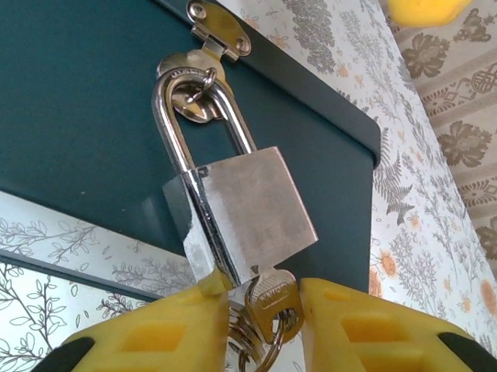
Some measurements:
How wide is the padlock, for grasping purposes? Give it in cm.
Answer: about 2.8 cm
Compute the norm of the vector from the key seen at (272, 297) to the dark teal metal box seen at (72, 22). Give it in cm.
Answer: about 7.8 cm
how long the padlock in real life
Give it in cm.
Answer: about 5.2 cm
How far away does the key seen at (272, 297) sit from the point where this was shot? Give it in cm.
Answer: about 8.3 cm
